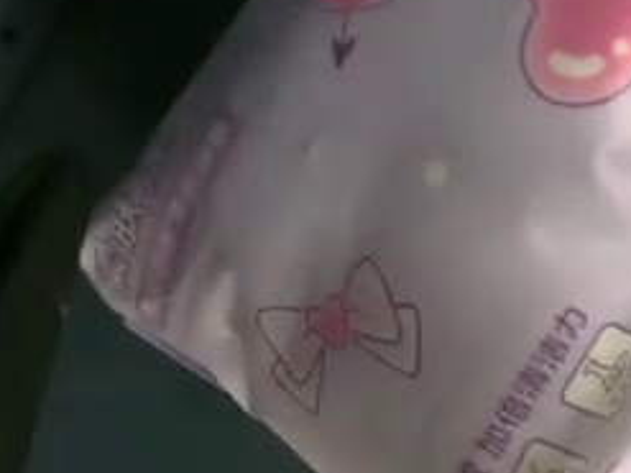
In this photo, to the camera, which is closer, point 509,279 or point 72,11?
point 509,279

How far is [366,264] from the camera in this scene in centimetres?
11.8

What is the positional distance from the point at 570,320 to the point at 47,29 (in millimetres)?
212

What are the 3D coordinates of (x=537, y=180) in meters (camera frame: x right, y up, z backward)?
(0.029, 0.007, -0.107)

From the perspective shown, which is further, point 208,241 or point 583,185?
point 208,241

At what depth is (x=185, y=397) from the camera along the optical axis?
25.4 cm

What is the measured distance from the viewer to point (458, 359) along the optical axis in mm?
114

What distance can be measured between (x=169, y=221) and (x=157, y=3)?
145mm

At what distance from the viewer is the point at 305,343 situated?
12.6cm

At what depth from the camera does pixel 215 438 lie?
25.1cm

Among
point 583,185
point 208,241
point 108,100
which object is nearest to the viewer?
point 583,185

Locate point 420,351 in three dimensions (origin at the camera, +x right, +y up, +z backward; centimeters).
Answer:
(1.5, -1.6, -11.6)

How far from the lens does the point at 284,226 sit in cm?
12.5

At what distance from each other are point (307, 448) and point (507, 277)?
4.3 centimetres

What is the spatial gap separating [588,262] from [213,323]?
2.32 inches

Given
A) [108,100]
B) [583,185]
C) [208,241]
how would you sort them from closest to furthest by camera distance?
1. [583,185]
2. [208,241]
3. [108,100]

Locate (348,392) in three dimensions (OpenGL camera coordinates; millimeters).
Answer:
(5, -23, -123)

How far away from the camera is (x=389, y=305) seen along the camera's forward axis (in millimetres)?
118

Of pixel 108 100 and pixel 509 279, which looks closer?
pixel 509 279

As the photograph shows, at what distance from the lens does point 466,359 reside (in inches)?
4.48

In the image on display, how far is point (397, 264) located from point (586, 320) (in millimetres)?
26

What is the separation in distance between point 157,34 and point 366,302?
0.168m

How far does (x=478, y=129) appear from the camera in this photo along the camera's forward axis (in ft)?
0.358
